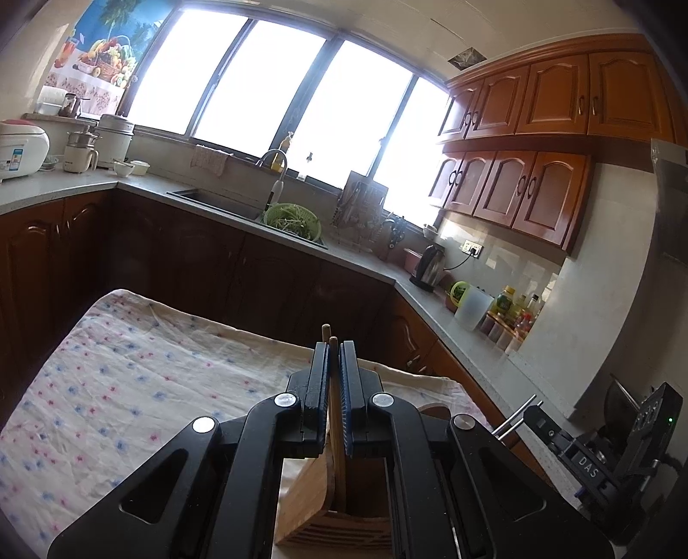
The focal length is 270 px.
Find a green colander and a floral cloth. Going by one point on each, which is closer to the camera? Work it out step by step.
Green colander: at (292, 218), depth ≈ 136.6 cm
Floral cloth: at (139, 367), depth ≈ 27.7 cm
Comparison: 27.7 < 136.6
Closer to the camera: floral cloth
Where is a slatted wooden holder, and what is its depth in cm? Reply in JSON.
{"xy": [335, 503], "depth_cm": 12.8}
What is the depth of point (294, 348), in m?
0.45
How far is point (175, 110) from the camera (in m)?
1.37
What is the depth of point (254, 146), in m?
1.59
